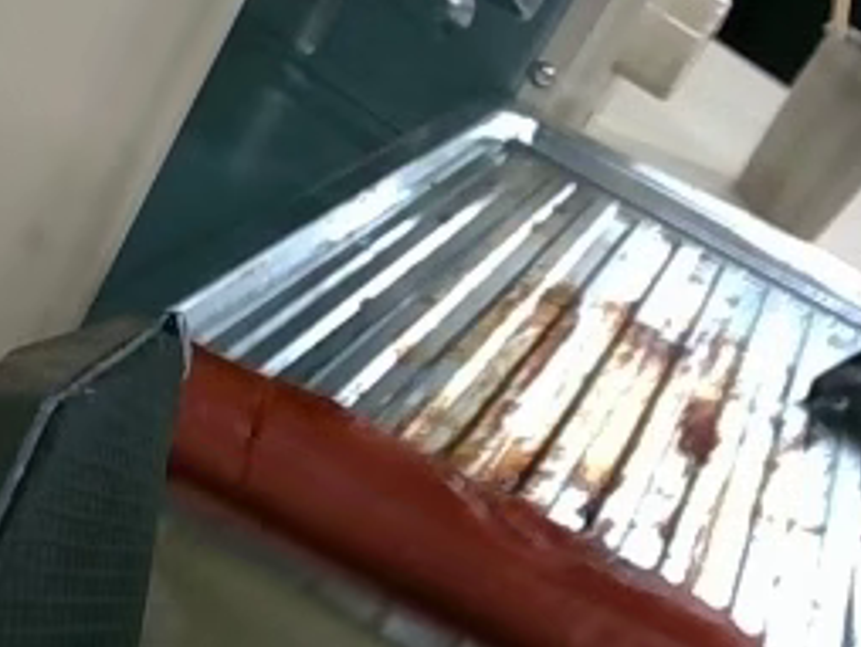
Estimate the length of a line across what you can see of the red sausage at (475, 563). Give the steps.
Real size ≈ 1.8 cm
Edges: (445, 620), (511, 498)
Apparent size = sqrt((511 - 445)^2 + (620 - 498)^2) = 139 px
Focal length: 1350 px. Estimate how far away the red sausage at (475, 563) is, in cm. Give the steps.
Distance = focal length * real size / apparent size = 1350 * 1.8 / 139 = 17.5 cm
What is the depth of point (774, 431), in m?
0.315
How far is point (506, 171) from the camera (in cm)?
40.6
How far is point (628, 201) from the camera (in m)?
0.422
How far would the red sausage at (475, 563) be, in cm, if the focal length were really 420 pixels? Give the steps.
Distance = focal length * real size / apparent size = 420 * 1.8 / 139 = 5.4 cm
